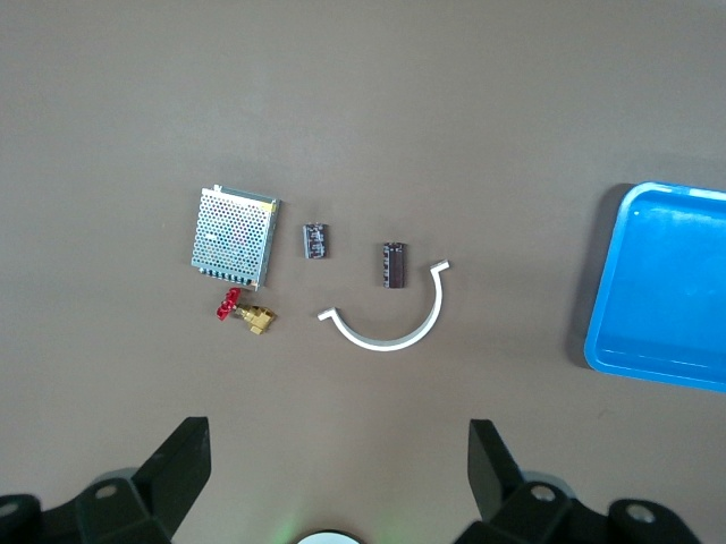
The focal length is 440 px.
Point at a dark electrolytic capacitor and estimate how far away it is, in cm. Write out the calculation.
Location: (394, 249)
Edges: (394, 243), (394, 287)
Size in pixels = 287 - 243 = 44 px
Real size: about 6.1 cm
Depth = focal length * real size / size in pixels = 440 * 6.1 / 44 = 61.0 cm
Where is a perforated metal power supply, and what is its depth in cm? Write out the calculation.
Location: (235, 221)
Edges: (225, 278), (242, 192)
Size in pixels = sqrt((242 - 225)^2 + (278 - 192)^2) = 88 px
Real size: about 12.4 cm
Depth = focal length * real size / size in pixels = 440 * 12.4 / 88 = 62.0 cm
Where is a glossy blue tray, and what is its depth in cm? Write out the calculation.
Location: (659, 314)
Edges: (653, 380), (683, 186)
Size in pixels = sqrt((683 - 653)^2 + (380 - 186)^2) = 196 px
Real size: about 26.2 cm
Depth = focal length * real size / size in pixels = 440 * 26.2 / 196 = 58.8 cm
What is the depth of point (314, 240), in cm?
61.6
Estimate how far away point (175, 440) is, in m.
0.13
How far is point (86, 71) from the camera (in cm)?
61.3
